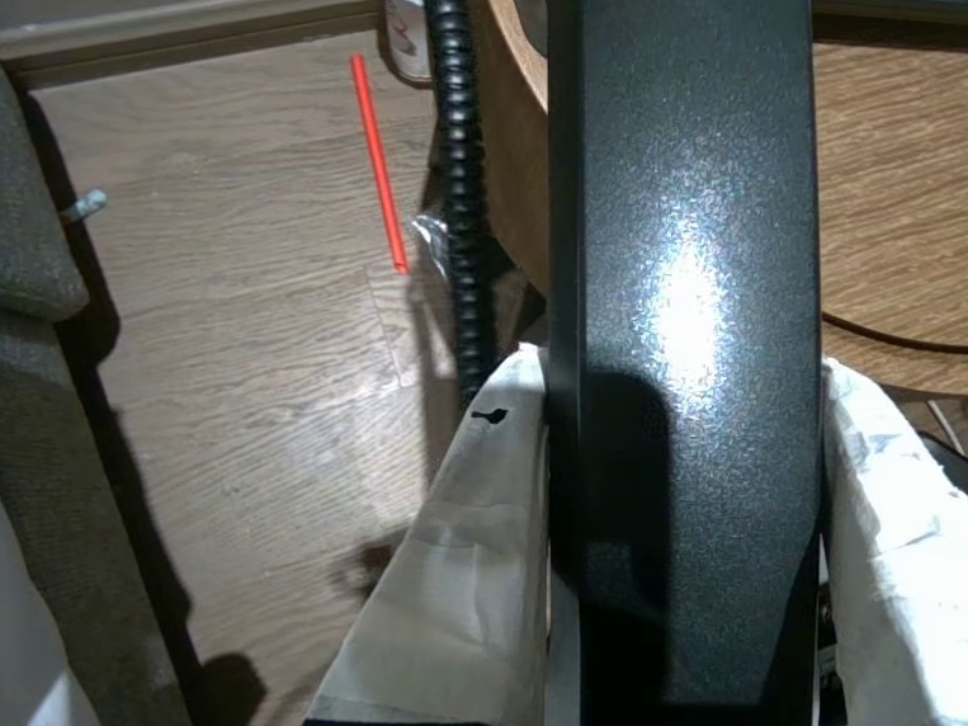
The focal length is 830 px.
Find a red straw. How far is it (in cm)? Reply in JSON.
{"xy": [381, 164], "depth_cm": 85.6}
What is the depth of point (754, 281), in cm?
9.4
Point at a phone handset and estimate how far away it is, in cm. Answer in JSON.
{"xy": [685, 269], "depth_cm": 9.3}
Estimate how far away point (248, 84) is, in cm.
82.9
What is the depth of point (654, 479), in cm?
9.2
